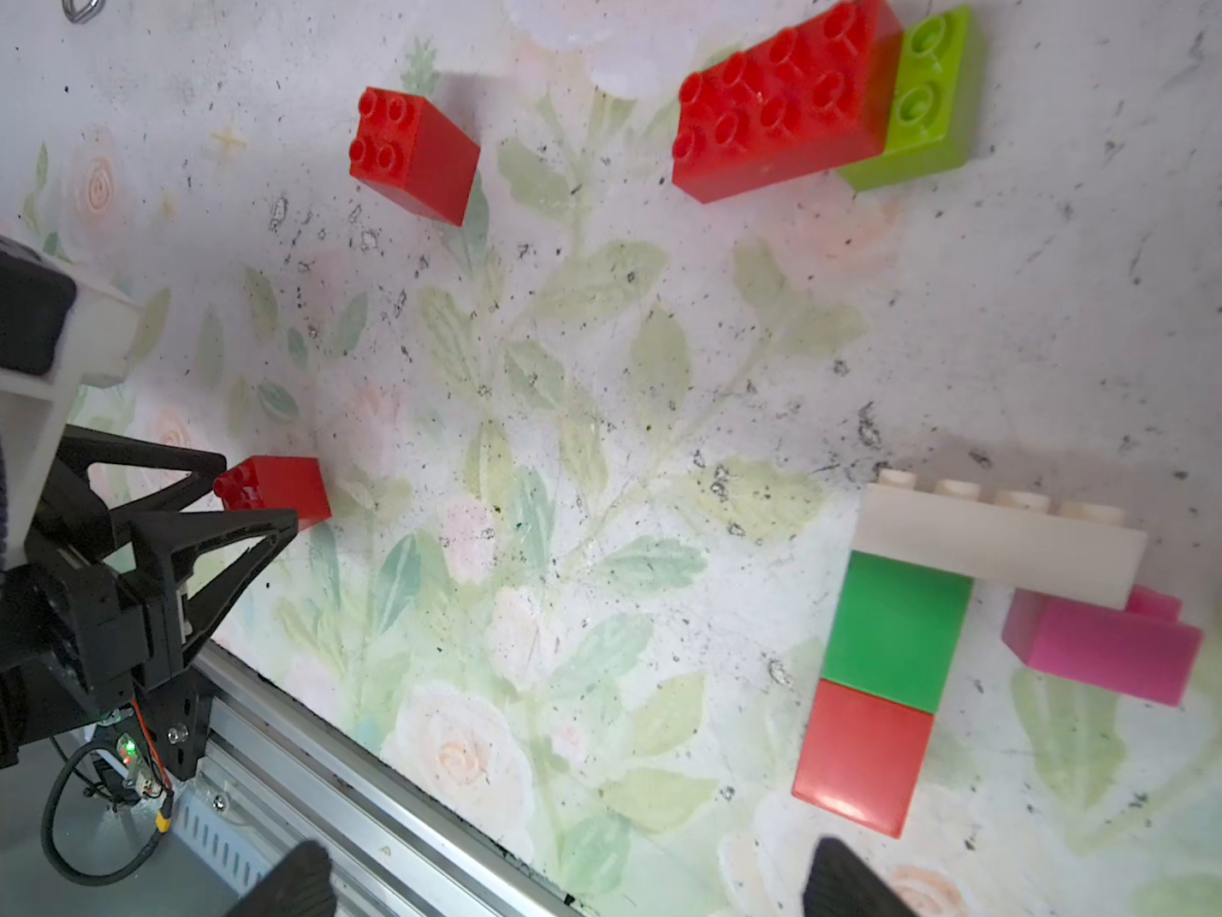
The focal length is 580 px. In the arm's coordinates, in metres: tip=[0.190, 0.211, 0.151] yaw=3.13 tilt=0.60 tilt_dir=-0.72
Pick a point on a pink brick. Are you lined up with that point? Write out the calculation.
Pink brick: at (1127, 651)
Where the gripper would land if lowered vertically: (741, 648)
Gap right in the picture ~ 0.100 m
Gap up in the picture ~ 0.020 m
Picture right, in the arm's axes = (cos(yaw), sin(yaw)) = (cos(3.13), sin(3.13)) = (-1.000, 0.012)
Picture up, in the arm's axes = (-sin(yaw), cos(yaw)) = (-0.012, -1.000)
Move = gap right * picture right + gap up * picture up = 0.100 * (-1.000, 0.012) + 0.020 * (-0.012, -1.000) = (-0.100, -0.019) m
New position = tip + move = (0.190, 0.211) + (-0.100, -0.019) = (0.090, 0.192) m
Distance to move = sqrt((-0.100)**2 + (-0.019)**2) = 0.102 m
Lined up (within 0.02 m)? 0.102 >= 0.02, so no
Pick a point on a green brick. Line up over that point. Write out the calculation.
Green brick: at (899, 615)
Where the gripper would land if lowered vertically: (741, 648)
Gap right in the picture ~ 0.050 m
Gap up in the picture ~ 0.023 m
Picture right, in the arm's axes = (cos(yaw), sin(yaw)) = (cos(3.13), sin(3.13)) = (-1.000, 0.012)
Picture up, in the arm's axes = (-sin(yaw), cos(yaw)) = (-0.012, -1.000)
Move = gap right * picture right + gap up * picture up = 0.050 * (-1.000, 0.012) + 0.023 * (-0.012, -1.000) = (-0.050, -0.022) m
New position = tip + move = (0.190, 0.211) + (-0.050, -0.022) = (0.140, 0.189) m
Distance to move = sqrt((-0.050)**2 + (-0.022)**2) = 0.055 m
Lined up already (within 0.02 m)? 0.055 >= 0.02, so no
